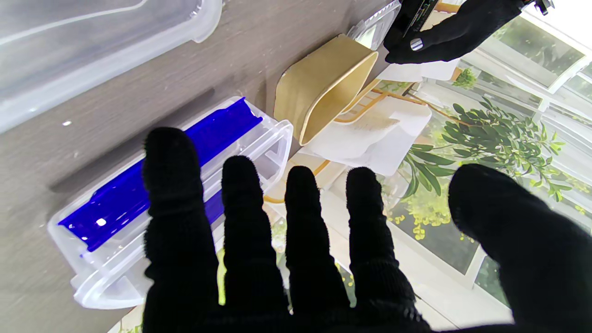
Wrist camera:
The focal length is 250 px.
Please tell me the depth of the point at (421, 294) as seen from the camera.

17.8 inches

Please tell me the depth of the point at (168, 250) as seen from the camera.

3.1 inches

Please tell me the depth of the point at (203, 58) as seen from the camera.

7.6 inches

